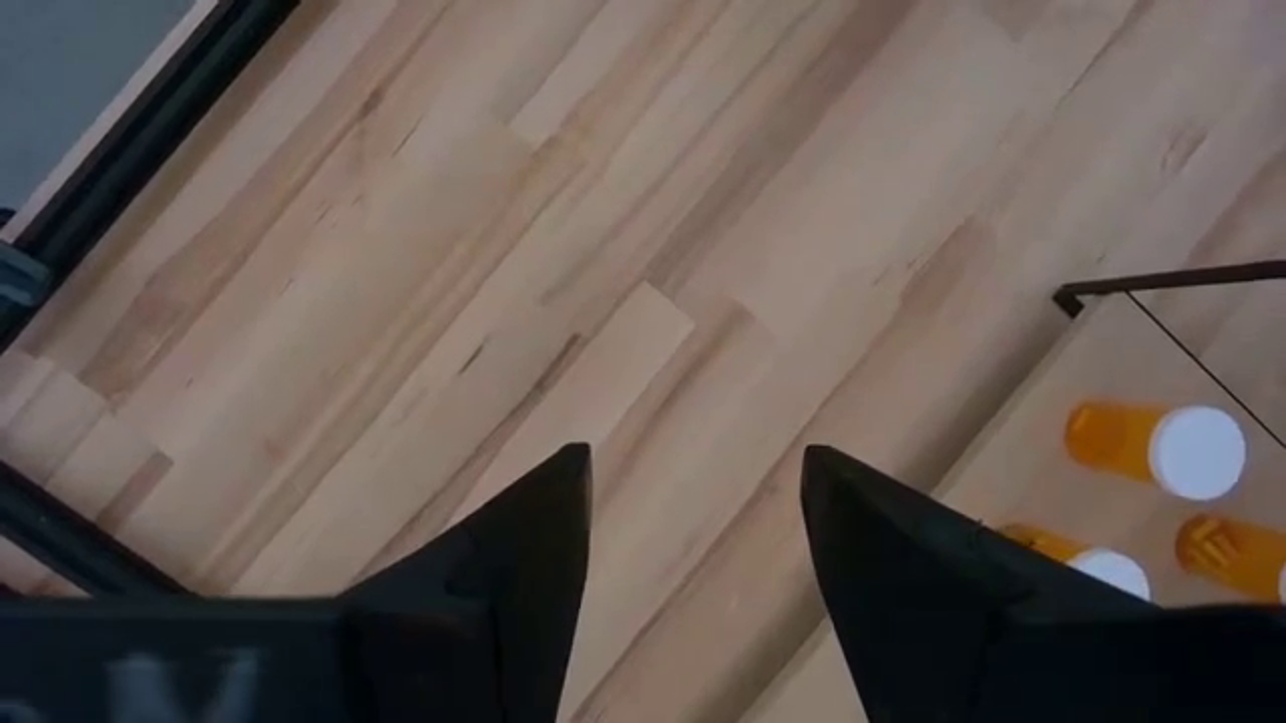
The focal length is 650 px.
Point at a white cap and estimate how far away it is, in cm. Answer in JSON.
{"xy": [1198, 440], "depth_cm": 31.0}
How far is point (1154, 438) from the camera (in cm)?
31.3
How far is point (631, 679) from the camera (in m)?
0.403
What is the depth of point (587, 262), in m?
0.390
